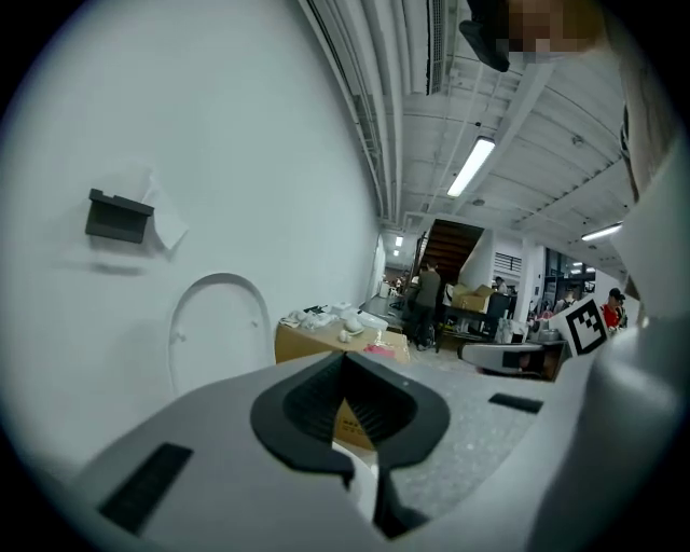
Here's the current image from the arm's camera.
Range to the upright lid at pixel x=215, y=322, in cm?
40.0 cm
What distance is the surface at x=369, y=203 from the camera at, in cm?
254.6 cm
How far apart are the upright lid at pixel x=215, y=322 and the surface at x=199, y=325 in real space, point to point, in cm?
5.0 cm
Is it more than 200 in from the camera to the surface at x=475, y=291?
no
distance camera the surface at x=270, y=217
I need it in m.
0.737 m
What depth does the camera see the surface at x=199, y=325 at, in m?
0.353 m
